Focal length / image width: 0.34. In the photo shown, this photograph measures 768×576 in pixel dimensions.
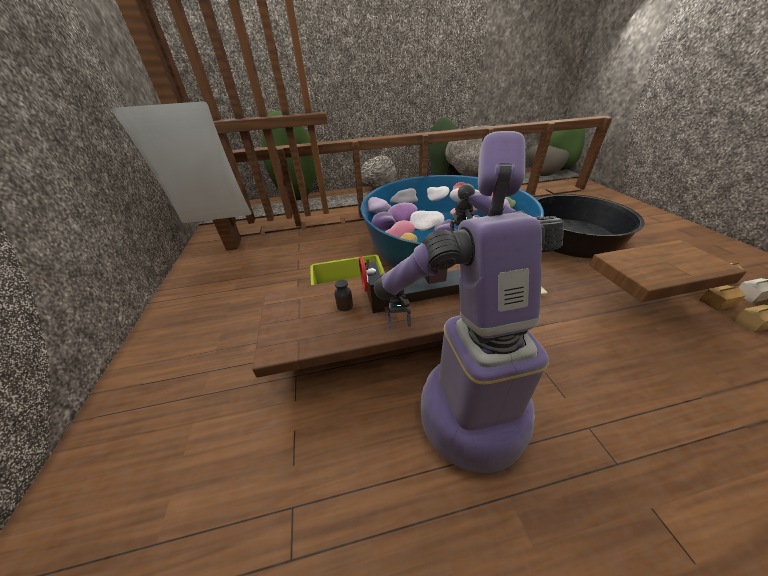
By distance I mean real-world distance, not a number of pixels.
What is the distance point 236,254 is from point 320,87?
6.243ft

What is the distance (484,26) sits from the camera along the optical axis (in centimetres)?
289.4

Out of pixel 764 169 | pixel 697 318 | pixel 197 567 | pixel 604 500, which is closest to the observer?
pixel 197 567

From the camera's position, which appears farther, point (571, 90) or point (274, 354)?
point (571, 90)

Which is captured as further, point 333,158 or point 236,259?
point 333,158

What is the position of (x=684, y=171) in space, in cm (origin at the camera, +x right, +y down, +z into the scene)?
(263.5, -102.1, 252.5)

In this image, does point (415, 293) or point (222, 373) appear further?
point (222, 373)

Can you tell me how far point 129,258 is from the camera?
6.068 ft

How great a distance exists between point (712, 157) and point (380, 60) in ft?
9.861

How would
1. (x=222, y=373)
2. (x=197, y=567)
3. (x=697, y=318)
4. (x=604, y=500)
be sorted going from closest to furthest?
1. (x=197, y=567)
2. (x=604, y=500)
3. (x=222, y=373)
4. (x=697, y=318)

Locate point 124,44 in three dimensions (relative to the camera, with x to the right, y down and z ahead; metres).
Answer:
(-1.964, -1.843, 2.180)

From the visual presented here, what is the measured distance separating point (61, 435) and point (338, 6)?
3.574 m

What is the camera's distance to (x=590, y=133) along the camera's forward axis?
332.9 cm

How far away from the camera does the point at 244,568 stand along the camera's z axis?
90.2cm

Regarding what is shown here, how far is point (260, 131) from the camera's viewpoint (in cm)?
301.9

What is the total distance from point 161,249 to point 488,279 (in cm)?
246.9

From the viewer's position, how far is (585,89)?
329.9cm

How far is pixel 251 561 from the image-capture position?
2.998 feet

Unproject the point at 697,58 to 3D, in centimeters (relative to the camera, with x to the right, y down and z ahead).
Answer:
(252.4, -184.8, 231.9)

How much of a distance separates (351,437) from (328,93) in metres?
3.175

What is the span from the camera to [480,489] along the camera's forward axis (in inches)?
40.92

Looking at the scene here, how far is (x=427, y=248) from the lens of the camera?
0.785 meters

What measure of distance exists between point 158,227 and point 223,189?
2.308ft
